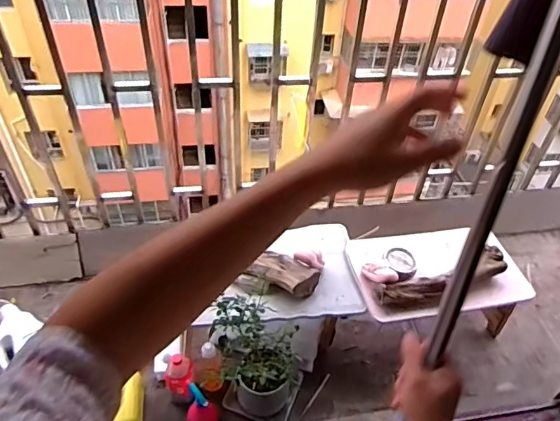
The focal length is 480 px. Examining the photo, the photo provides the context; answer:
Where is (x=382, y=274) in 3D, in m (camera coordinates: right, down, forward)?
(0.310, 0.195, 1.455)

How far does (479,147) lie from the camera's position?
6.296ft

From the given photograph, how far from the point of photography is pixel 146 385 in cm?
151.8

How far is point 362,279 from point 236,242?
4.007 ft

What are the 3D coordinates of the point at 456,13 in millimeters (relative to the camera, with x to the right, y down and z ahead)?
(535, -598, 1447)

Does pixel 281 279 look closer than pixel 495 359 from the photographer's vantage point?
Yes

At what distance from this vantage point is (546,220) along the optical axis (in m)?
2.166

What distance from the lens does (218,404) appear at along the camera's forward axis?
1.517 metres

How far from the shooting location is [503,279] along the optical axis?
5.198 feet

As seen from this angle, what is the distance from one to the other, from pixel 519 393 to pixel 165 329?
1.596 m

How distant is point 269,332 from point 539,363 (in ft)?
3.432

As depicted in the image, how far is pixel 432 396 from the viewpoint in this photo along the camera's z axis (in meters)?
0.492

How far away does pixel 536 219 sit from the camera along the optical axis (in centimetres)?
215.5

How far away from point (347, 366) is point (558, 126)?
1.262 meters

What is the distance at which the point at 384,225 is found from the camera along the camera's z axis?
1.750 metres

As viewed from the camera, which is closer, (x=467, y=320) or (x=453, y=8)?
(x=453, y=8)

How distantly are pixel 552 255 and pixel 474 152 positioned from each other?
58.4 centimetres

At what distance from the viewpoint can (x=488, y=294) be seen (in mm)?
1604

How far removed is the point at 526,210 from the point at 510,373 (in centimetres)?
80.8

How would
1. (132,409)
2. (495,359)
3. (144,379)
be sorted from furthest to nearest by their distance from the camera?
(495,359), (144,379), (132,409)

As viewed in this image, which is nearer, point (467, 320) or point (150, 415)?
point (150, 415)

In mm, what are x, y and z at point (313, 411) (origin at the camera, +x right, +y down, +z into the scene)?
(108, 644, 1542)

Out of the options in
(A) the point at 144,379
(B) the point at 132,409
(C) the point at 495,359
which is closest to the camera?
(B) the point at 132,409
